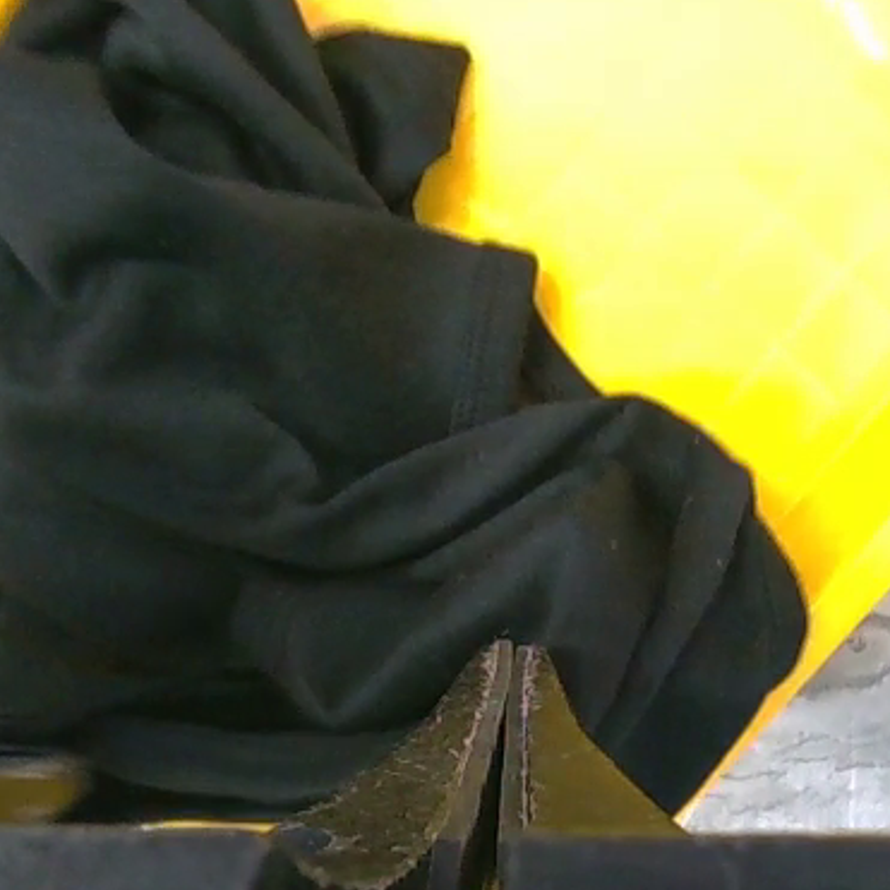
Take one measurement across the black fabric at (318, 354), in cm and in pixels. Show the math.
Real size ≈ 16.6 cm
Opposite edges: (306, 759), (329, 40)
Size in the image = √((329 - 306)² + (759 - 40)²) = 719 px
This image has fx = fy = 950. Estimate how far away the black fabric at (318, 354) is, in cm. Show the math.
Distance = focal length · real size / size in the image = 950 · 16.6 / 719 = 21.9 cm
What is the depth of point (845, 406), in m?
0.260
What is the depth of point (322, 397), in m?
0.213
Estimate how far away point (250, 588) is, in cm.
21.7
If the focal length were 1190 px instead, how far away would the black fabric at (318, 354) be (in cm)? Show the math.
Distance = focal length · real size / size in the image = 1190 · 16.6 / 719 = 27.5 cm
